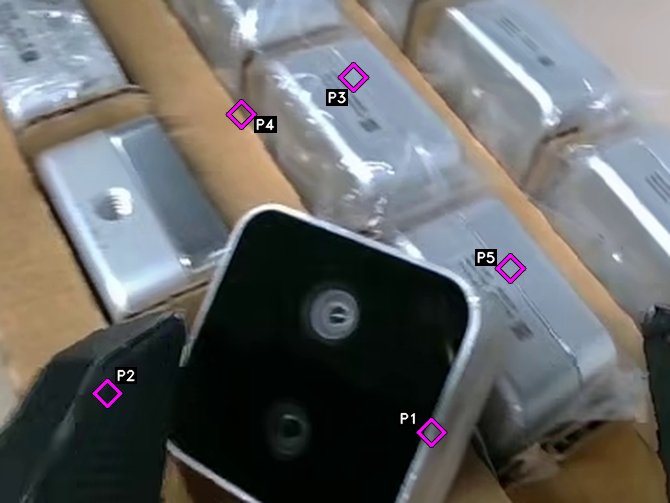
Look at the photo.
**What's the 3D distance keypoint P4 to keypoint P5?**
Keypoint P4 and keypoint P5 are 63mm apart.

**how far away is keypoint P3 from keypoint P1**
The estimated distance from keypoint P3 to keypoint P1 is 77mm.

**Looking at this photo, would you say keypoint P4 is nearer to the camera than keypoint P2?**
Nope

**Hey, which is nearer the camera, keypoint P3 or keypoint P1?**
Of keypoint P3 and keypoint P1, the lower depth value goes to keypoint P1.

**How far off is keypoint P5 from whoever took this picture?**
Seen from the camera, keypoint P5 lies at a depth of 121mm.

